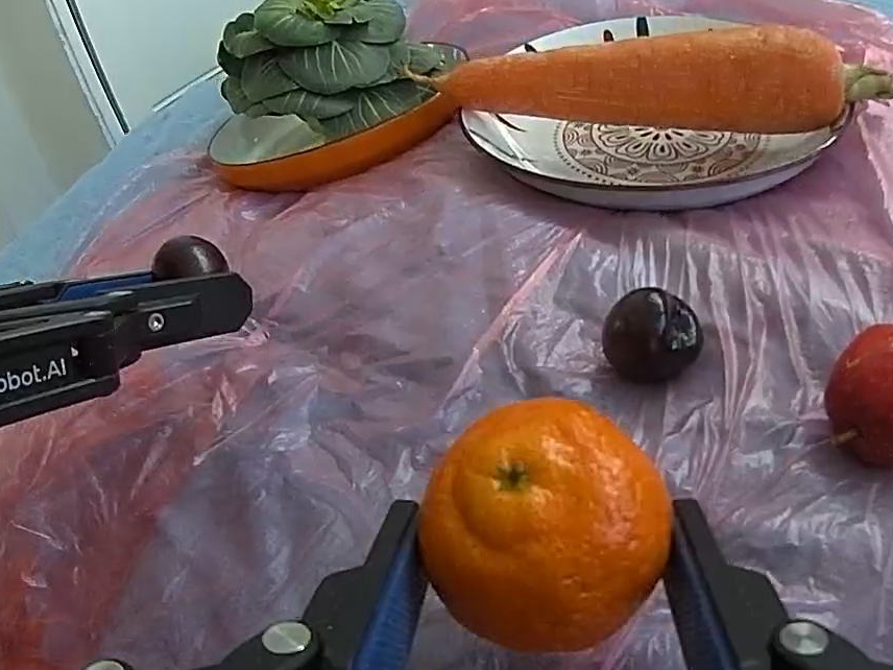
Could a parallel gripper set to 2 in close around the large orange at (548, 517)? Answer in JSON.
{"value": true}
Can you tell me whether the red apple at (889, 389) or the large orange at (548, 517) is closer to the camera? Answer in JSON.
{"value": "large orange"}
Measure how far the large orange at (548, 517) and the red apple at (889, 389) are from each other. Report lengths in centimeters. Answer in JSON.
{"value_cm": 9.7}
